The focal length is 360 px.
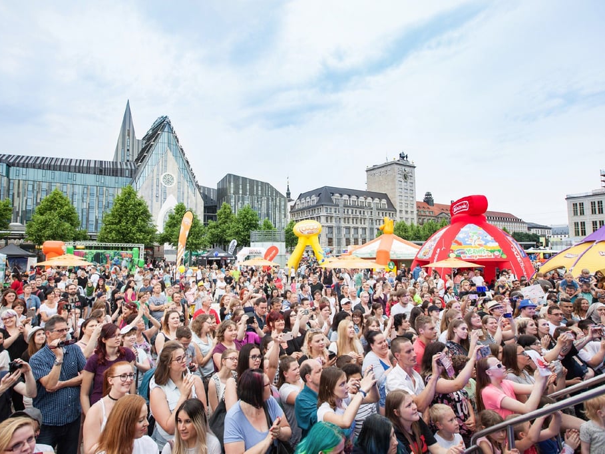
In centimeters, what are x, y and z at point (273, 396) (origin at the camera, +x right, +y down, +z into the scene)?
(-27, 161, 342)

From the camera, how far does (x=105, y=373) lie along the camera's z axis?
10.1 ft

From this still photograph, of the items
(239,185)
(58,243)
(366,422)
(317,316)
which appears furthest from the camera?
(239,185)

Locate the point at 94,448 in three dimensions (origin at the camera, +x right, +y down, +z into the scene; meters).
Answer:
(-1.47, 1.56, 2.50)

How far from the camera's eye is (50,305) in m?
7.02

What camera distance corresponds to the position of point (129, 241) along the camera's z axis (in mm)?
40519

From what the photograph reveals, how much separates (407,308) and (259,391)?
228 inches

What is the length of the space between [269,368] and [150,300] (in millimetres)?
4374

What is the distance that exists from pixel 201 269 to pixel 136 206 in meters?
26.1

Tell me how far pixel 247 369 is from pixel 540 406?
263 cm

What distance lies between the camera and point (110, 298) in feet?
36.2

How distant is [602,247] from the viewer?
46.1 feet

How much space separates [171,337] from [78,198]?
244ft

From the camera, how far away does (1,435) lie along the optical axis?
6.75 feet

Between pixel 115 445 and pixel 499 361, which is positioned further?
pixel 499 361

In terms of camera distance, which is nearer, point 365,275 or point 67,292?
point 67,292

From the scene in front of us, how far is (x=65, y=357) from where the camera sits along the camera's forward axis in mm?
3622

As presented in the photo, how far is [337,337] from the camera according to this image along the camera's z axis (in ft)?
17.2

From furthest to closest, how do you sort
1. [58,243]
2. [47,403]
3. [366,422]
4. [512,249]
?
[58,243] > [512,249] > [47,403] > [366,422]

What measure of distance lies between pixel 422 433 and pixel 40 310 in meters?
7.17

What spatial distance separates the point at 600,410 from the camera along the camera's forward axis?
3217 millimetres

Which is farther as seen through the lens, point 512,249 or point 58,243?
point 58,243

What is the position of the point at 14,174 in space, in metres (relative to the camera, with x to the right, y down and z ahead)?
(-52.21, -9.45, 63.65)
